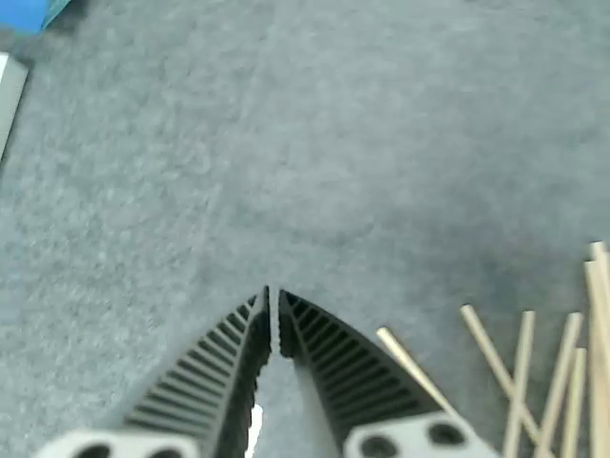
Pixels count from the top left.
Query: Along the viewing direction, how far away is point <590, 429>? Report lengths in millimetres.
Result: 264 mm.
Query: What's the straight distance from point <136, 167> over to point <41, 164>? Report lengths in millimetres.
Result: 69 mm.
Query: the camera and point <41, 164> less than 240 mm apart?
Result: No.
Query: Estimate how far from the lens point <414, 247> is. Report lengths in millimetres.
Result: 287 mm.
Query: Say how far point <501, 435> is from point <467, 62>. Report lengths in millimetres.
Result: 248 mm.
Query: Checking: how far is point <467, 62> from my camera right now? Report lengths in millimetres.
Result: 307 mm.
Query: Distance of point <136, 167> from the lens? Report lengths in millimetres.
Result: 305 mm.
